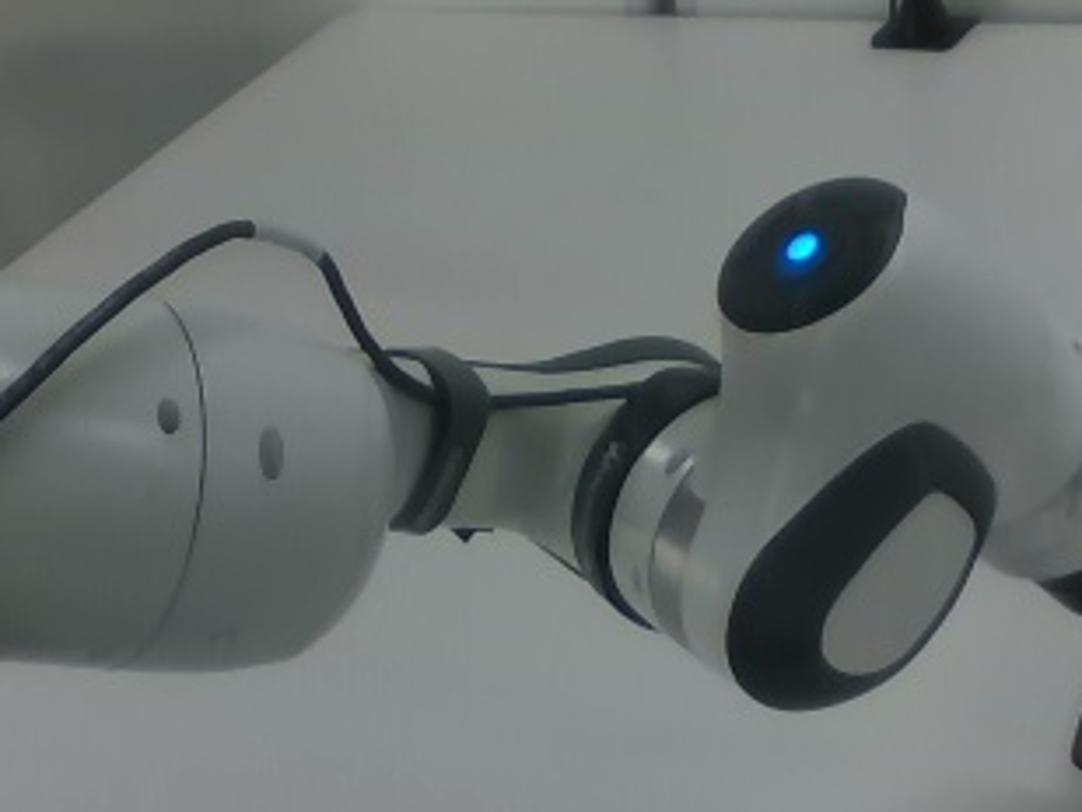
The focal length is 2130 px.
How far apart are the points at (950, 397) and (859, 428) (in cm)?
3.5
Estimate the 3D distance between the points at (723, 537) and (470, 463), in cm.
10.0
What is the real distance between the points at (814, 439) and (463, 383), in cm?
12.8
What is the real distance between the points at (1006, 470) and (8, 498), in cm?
36.6
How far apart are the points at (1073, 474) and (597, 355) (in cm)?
18.1
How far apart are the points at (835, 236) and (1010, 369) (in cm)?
7.8
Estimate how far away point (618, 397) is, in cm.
78.7
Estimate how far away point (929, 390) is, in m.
0.709
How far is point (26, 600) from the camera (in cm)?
56.1
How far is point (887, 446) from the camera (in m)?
0.708
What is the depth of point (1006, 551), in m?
0.788
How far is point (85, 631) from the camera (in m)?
0.577
